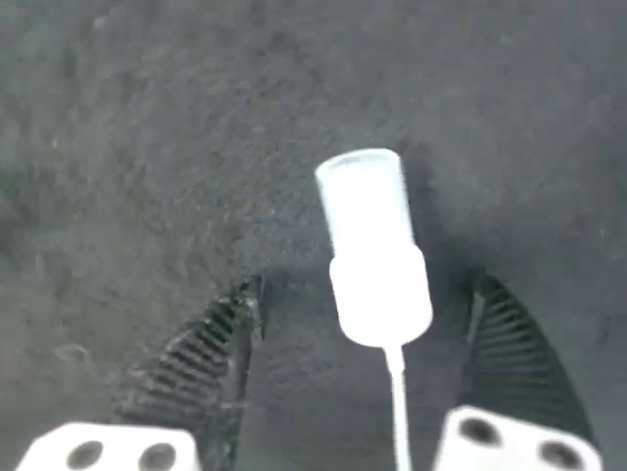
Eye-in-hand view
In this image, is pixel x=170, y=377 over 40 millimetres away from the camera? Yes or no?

yes

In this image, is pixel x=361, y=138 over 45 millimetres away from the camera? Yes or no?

yes

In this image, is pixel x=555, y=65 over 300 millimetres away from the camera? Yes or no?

no

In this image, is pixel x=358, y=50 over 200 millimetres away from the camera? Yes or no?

no

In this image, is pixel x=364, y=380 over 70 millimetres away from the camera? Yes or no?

yes

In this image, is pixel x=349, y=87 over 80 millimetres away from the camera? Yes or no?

yes

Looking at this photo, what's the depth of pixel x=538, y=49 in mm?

about 100 millimetres

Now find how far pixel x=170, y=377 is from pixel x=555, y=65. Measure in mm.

about 109 millimetres

